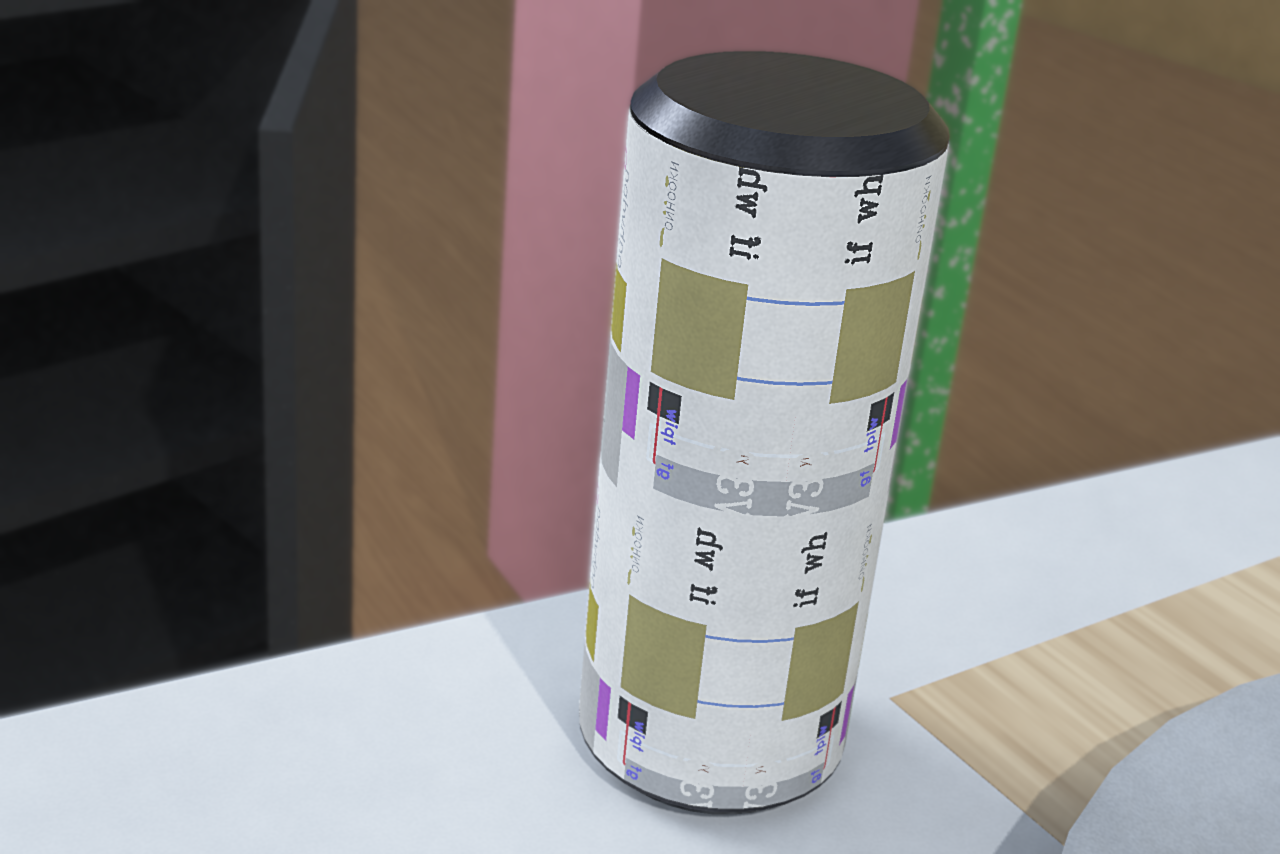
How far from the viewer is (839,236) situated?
275mm

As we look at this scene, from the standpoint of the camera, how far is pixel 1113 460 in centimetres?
217.1

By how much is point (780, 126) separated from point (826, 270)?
0.024m

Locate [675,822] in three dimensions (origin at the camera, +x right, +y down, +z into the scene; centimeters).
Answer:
(0.7, 7.4, 33.1)

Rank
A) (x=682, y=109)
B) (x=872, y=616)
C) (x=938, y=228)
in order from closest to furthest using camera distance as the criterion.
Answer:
1. (x=682, y=109)
2. (x=872, y=616)
3. (x=938, y=228)

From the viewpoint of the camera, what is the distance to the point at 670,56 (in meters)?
1.413

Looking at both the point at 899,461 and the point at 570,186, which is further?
the point at 899,461

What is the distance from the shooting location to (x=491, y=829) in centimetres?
32.5

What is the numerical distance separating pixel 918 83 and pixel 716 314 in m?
3.342

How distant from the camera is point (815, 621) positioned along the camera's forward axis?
1.026ft

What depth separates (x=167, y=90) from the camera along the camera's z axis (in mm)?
1186

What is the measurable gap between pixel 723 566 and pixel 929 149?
0.078 meters

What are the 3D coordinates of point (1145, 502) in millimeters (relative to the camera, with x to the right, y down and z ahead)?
(130, 19, 455)

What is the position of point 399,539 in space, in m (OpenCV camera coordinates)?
(-0.255, 0.119, 1.878)

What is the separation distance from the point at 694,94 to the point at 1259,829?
6.63 inches

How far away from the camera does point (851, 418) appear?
294 mm

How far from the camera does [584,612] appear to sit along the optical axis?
1.279ft

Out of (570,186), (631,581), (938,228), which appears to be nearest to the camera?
(631,581)

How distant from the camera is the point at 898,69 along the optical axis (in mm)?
1528

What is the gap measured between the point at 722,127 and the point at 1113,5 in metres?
3.860

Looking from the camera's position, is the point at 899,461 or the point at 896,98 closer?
the point at 896,98

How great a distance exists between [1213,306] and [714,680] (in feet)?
8.109

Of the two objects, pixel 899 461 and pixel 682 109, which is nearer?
pixel 682 109
